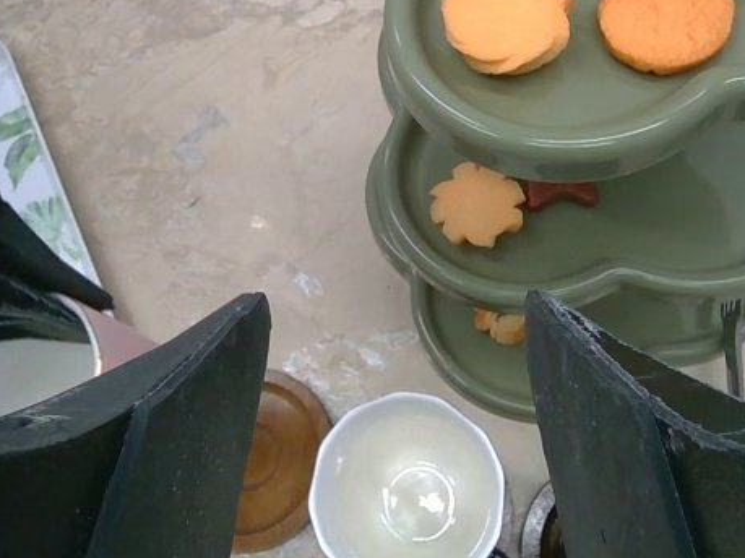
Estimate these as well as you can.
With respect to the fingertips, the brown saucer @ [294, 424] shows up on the left side of the frame.
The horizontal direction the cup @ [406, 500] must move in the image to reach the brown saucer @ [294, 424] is left.
